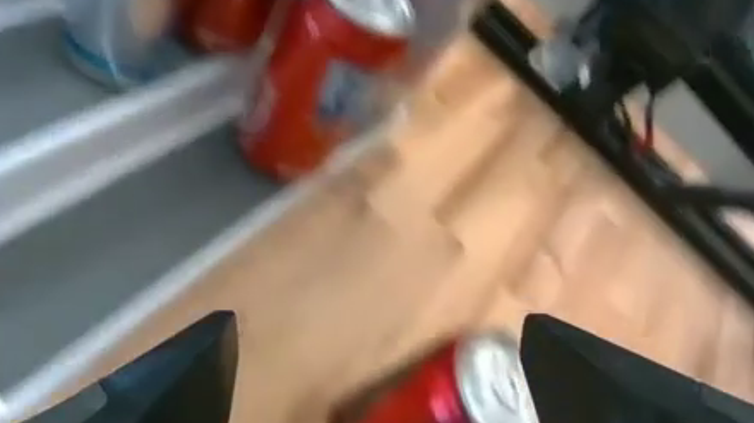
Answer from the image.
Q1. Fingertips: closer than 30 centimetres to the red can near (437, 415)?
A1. Yes.

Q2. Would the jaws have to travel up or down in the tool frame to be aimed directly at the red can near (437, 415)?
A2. Down.

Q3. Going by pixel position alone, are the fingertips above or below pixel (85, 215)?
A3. Below.

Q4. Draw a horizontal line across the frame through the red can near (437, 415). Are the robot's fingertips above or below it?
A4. Above.

